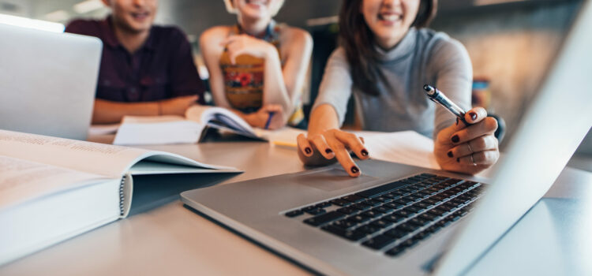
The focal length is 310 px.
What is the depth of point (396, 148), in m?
0.691
